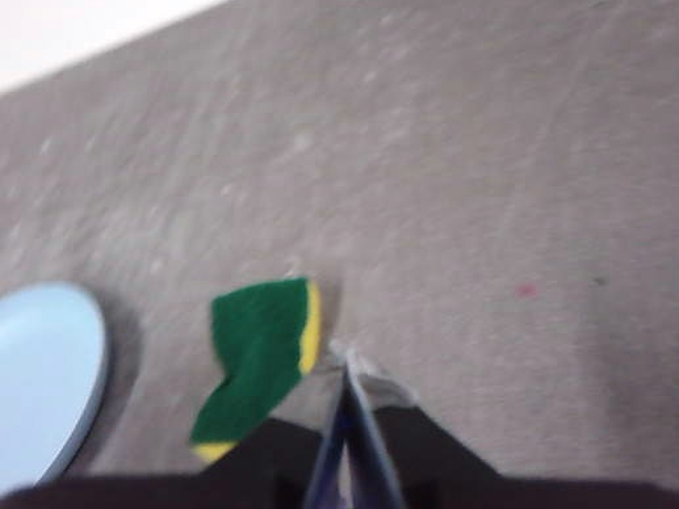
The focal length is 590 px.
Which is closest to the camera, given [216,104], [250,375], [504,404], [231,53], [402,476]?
[402,476]

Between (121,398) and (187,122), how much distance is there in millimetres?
299

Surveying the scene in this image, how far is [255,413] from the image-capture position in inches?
12.23

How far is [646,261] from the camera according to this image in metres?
0.307

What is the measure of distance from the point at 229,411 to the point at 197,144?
0.317 meters

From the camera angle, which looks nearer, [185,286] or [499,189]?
[499,189]

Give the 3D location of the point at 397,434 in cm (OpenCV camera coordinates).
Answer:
(0.9, 2.7, 9.0)

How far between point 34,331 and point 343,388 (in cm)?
43.4

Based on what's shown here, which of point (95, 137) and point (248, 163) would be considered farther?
point (95, 137)

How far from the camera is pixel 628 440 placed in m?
0.262

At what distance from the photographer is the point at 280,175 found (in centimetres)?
48.1

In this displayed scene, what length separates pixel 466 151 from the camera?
1.339ft

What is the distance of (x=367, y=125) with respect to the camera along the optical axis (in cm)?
47.3

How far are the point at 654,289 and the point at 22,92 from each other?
0.853 m

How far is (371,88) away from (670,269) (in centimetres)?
28.8

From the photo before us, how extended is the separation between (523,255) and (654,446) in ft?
0.397

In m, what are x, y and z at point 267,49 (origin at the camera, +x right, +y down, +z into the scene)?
(-0.076, -0.216, 0.622)

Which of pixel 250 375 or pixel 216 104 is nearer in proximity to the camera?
pixel 250 375

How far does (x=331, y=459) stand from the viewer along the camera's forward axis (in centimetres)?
10.5

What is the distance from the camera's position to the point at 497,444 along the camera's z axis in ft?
0.932

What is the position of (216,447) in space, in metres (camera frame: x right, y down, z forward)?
(-0.064, 0.101, 0.312)

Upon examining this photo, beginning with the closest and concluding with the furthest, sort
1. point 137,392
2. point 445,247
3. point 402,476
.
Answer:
point 402,476 < point 445,247 < point 137,392

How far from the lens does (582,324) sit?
0.988 ft
